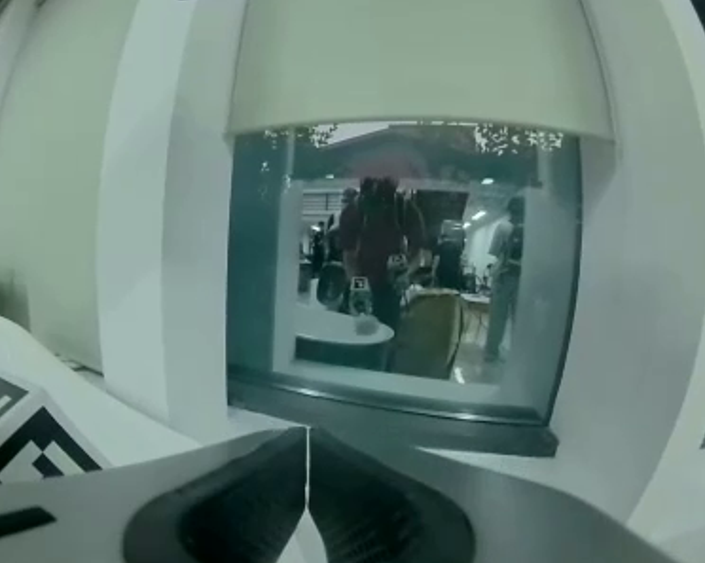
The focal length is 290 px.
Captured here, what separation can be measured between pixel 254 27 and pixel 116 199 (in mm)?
501

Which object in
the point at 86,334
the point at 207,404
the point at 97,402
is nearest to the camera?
the point at 97,402

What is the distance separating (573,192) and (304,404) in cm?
85.4

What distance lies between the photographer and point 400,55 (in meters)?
0.469

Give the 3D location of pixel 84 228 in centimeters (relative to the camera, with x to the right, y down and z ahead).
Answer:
(-77.9, -16.6, 61.9)

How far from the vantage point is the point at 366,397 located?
76.0 cm

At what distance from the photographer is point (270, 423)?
25.39 inches

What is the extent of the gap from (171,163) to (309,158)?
0.496 meters

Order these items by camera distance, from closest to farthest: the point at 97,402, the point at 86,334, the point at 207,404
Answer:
the point at 97,402
the point at 207,404
the point at 86,334

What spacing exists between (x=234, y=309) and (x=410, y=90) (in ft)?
2.533

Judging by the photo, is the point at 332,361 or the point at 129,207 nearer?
the point at 129,207

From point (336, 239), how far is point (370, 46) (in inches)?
20.24

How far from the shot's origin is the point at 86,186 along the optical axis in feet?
2.002

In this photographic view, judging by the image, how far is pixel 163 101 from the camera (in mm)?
391

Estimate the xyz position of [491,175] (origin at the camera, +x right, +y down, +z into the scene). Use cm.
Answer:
(39.5, -29.7, 75.4)

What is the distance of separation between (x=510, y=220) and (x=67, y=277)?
136.3 centimetres

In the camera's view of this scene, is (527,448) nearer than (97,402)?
No

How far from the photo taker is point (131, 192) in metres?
0.413

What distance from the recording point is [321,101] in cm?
50.1

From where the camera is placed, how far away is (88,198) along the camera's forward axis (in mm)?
610

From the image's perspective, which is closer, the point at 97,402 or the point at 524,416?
the point at 97,402

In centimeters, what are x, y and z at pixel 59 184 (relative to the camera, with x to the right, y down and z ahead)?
(-95.8, -33.8, 63.5)

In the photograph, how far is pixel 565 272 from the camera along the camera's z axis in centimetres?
64.5
